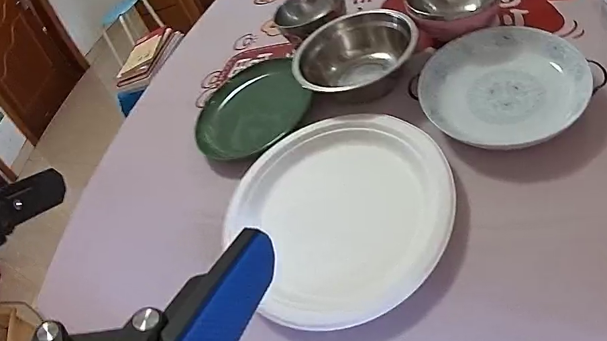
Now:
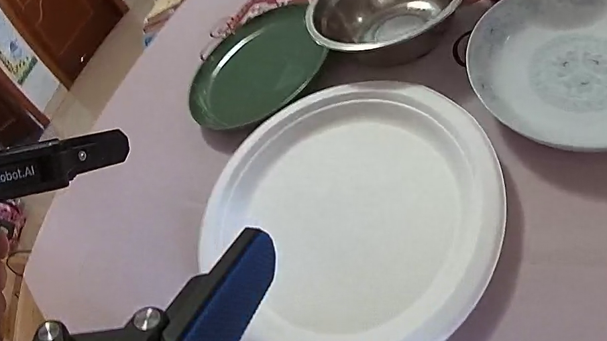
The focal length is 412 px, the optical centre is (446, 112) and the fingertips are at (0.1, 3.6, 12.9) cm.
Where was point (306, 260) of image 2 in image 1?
[305, 250]
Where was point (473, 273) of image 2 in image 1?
[433, 243]
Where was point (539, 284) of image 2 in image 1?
[485, 245]
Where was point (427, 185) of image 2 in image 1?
[397, 186]
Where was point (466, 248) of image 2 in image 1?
[428, 226]
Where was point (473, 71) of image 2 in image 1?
[425, 101]
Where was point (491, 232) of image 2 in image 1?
[445, 214]
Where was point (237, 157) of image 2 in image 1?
[246, 179]
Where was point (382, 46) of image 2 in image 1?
[354, 88]
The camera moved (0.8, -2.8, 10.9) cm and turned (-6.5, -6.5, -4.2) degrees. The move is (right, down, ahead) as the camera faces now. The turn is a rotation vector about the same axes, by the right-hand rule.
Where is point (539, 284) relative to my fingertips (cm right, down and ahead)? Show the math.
Match in image 1: (485, 245)
Lens distortion: too large to triangulate
Estimated depth ~ 22.4 cm
Right of the camera ~ 5.5 cm
Down from the camera ~ 10.2 cm
From the fingertips = (right, down, depth) - fingertips = (5.5, 10.2, 22.4) - (0.1, 3.6, 12.9) = (5.4, 6.6, 9.5) cm
If I closed now, would that point be between the fingertips? no
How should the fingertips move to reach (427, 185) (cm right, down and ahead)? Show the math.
Match in image 1: (397, 186)
Lens distortion: small
With the camera's turn undone = (397, 186) rotated by (6.5, 6.5, 4.2) degrees = (441, 136)
Parallax in y = 136 - 185 = -49 px
Pixels from centre = 136 - 112 = 24 px
Depth = (focal length * move down - pixels from centre * move ahead) / parallax = (412 * (-2.8) - 24 * 10.9) / (-49) = (-1153.6 - 261.6) / (-49) = -1415.2 / (-49) = 28.9 cm
Right of the camera = (x - centre x) * depth / focal length = (427 - 446) * 28.9 / 412 = -1.3 cm
Down from the camera = (y - centre y) * depth / focal length = (185 - 112) * 28.9 / 412 = 5.1 cm
From the fingertips = (right, down, depth) - fingertips = (-1.3, 5.1, 28.9) - (0.1, 3.6, 12.9) = (-1.4, 1.5, 16.0) cm
If I closed now, would that point be between the fingertips? no
